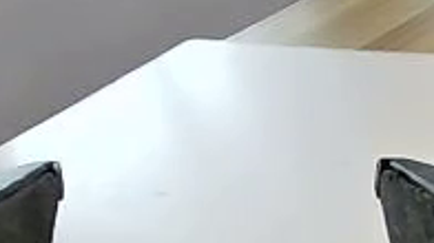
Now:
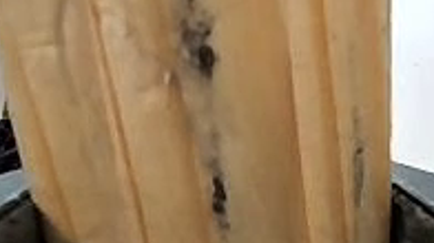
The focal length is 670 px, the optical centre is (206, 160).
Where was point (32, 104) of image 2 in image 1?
moved
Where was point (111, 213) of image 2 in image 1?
moved
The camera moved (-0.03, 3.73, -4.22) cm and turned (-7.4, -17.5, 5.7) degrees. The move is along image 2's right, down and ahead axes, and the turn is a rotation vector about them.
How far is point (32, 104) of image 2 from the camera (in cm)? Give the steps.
Same point in image 1: it moved, so can't triangulate
Depth by eye ≈ 7.3 cm
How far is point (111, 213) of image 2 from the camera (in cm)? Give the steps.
Same point in image 1: it moved, so can't triangulate
Depth by eye ≈ 7.5 cm
